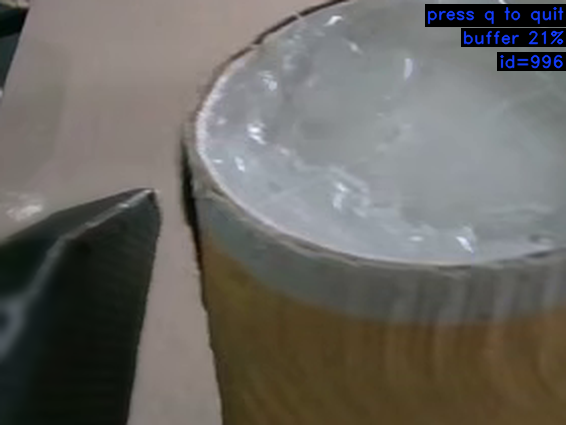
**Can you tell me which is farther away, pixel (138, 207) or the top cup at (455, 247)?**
pixel (138, 207)

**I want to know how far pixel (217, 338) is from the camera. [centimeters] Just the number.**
9

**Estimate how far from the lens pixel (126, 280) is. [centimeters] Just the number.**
9

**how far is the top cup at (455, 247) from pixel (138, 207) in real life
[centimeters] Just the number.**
4

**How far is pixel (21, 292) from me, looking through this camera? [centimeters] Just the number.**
7

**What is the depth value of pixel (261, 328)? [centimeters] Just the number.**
8

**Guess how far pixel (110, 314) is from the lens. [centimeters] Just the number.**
9

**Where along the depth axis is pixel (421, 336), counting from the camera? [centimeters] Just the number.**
7

